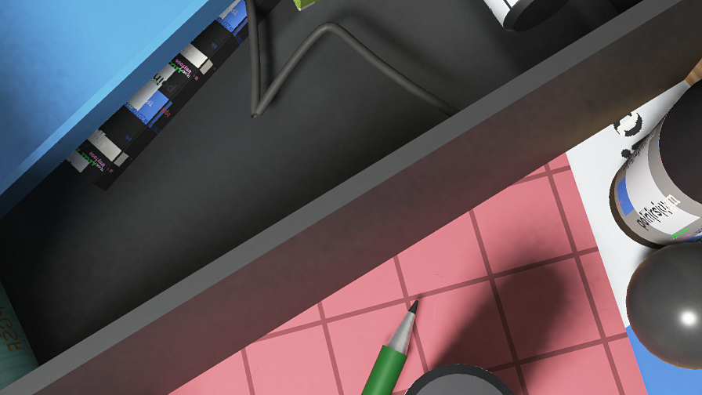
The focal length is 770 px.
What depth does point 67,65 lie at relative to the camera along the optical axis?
0.420m

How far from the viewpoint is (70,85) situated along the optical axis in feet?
1.377

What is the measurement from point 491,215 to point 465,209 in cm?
1.9

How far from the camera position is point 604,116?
0.428 meters

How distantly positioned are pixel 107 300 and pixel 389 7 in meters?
0.257

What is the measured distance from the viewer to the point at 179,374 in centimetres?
42.0

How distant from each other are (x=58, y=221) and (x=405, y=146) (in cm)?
28.3

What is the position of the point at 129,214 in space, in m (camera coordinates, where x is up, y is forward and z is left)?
(-0.011, 0.484, 0.140)

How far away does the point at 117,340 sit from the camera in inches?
11.62

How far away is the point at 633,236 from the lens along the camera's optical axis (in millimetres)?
441

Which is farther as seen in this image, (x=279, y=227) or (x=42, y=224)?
(x=42, y=224)

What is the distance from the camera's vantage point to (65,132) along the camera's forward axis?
0.397 m

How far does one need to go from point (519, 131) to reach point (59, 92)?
0.818 ft

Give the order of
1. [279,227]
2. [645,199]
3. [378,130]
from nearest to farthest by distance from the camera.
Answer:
1. [279,227]
2. [645,199]
3. [378,130]

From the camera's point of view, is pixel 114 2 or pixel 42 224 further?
pixel 42 224

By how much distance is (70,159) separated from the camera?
1.565 feet

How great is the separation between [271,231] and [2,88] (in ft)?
0.718

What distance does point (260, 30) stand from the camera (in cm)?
50.2

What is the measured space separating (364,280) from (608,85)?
0.181 meters

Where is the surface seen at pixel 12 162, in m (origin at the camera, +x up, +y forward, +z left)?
(0.019, 0.424, 0.187)

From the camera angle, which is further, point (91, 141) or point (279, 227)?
point (91, 141)

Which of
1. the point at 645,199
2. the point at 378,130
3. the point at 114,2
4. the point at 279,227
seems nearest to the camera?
the point at 279,227

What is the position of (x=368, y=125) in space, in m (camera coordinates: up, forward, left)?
(0.045, 0.479, -0.011)
